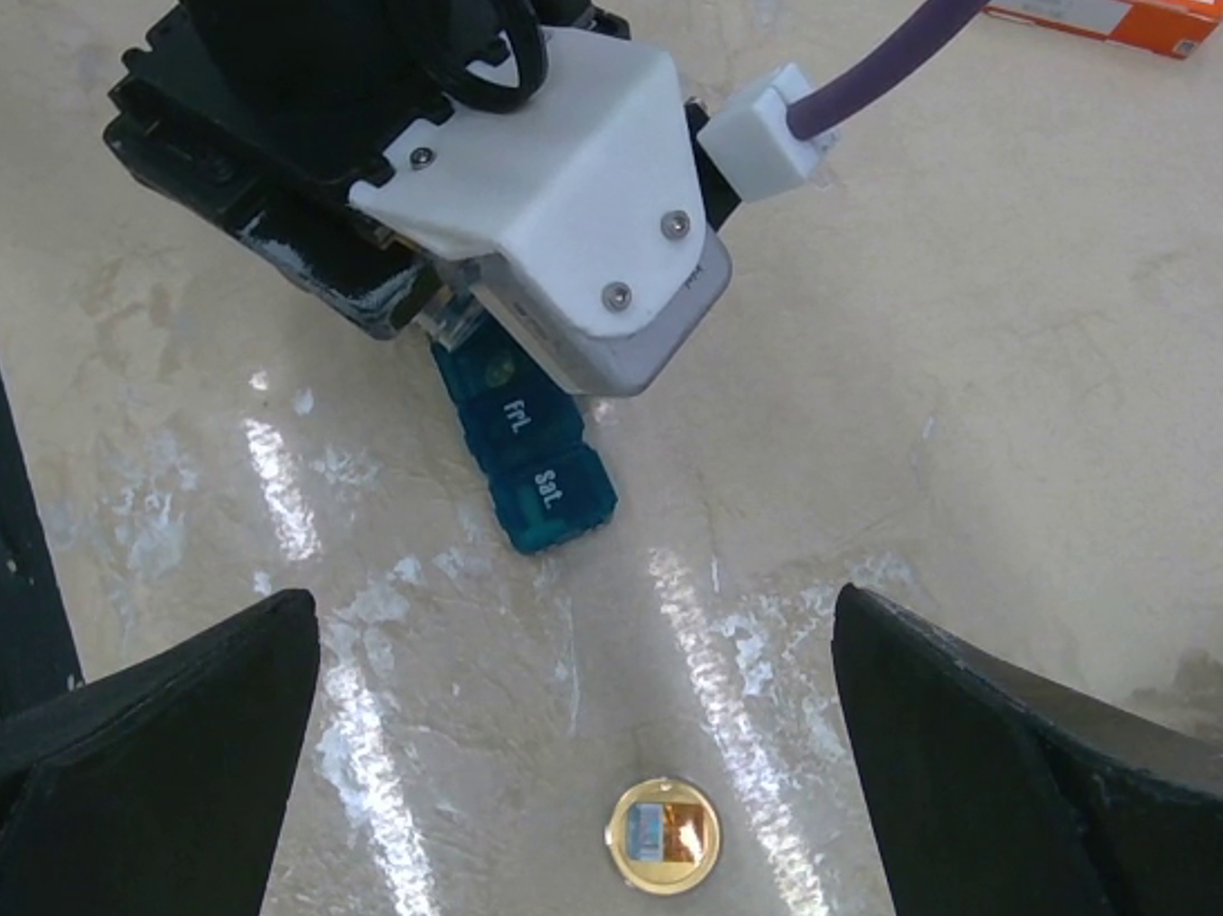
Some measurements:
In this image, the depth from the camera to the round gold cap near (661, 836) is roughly 288 millimeters.
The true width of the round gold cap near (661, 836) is 37 millimeters.
